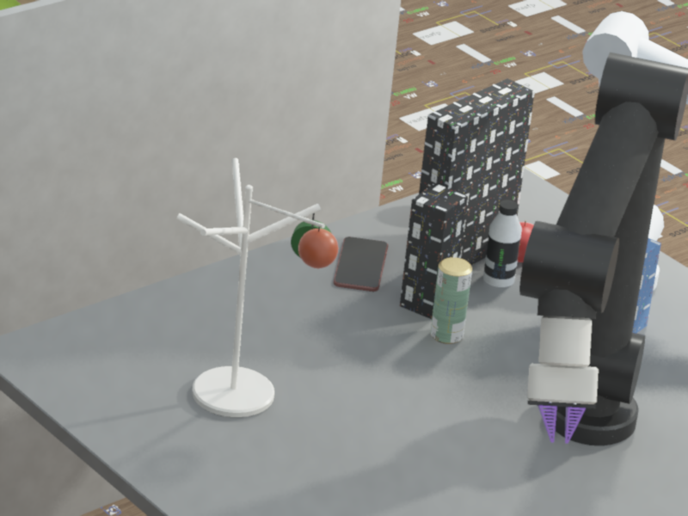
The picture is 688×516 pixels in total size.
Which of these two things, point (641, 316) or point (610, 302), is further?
point (641, 316)

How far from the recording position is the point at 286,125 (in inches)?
187.67

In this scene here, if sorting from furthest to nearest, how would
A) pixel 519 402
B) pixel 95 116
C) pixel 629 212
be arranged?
1. pixel 95 116
2. pixel 519 402
3. pixel 629 212

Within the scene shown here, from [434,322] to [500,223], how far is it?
0.759 feet

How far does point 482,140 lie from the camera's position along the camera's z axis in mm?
4208

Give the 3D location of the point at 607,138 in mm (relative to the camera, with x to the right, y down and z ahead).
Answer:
(368, -166, 3617)

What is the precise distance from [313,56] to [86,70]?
518mm

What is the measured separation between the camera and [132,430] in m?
3.844

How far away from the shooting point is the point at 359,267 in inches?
168.81

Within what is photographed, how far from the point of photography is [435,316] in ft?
13.479

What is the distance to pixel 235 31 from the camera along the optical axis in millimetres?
4570

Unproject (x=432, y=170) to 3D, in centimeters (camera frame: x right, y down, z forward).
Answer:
(14.3, -14.2, 419.9)

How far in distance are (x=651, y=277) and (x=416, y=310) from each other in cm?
38.2

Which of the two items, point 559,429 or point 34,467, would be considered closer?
point 559,429

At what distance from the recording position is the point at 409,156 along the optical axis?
621.2cm

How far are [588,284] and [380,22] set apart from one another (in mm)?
1391

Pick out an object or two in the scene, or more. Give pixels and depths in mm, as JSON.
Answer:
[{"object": "phone", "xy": [360, 264], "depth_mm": 4298}, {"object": "box", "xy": [480, 155], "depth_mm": 4221}]

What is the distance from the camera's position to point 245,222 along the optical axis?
378.5 cm
